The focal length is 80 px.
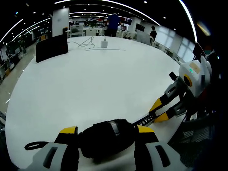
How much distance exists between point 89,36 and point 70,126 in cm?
101.0

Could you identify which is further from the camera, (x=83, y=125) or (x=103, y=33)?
(x=103, y=33)

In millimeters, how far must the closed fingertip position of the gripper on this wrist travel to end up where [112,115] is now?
59

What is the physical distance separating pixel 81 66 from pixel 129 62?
0.250 m

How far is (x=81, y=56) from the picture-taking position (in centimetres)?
35.0

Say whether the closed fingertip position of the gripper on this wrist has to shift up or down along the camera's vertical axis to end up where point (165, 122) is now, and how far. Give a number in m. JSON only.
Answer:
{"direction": "down", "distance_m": 0.042}

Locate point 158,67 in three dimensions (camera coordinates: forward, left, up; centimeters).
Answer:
(44.1, -33.6, 15.8)

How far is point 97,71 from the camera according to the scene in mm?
282

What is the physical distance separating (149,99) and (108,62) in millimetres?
245

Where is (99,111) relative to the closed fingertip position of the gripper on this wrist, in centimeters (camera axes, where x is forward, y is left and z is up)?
(6.1, 3.0, 0.7)

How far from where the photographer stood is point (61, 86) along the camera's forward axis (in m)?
0.205

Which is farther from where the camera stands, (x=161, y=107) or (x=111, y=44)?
(x=111, y=44)

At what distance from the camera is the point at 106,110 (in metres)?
0.182

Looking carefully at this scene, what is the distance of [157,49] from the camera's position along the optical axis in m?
1.058

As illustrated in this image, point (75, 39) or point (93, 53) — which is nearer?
point (93, 53)

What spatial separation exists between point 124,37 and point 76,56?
3.554 metres

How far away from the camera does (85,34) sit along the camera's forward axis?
87.46 inches

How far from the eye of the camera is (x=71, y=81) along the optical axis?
0.226m

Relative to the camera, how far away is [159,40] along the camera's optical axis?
3.560 meters

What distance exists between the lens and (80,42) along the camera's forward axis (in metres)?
0.548

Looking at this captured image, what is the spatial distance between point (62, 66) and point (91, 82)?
0.178 metres

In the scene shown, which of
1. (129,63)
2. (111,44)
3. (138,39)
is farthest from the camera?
(138,39)

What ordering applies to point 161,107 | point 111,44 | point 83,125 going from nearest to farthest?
point 83,125 → point 161,107 → point 111,44

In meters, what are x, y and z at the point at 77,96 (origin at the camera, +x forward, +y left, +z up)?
(0.194, 0.092, -0.016)

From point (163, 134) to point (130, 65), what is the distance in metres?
0.328

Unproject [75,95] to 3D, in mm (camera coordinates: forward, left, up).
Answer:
(194, 97, -16)

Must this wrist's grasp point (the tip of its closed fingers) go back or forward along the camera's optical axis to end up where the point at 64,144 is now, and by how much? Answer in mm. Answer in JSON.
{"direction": "back", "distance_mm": 62}
